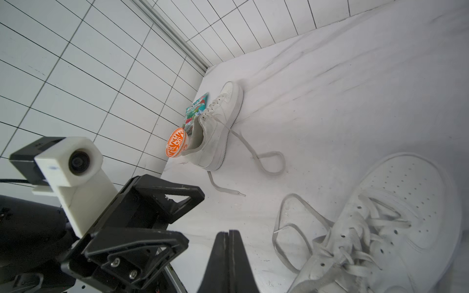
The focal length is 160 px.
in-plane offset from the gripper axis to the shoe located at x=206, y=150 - left 0.06 m, then down 0.12 m
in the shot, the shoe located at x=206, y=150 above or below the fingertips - above
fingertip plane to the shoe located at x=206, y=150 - 0.33 m
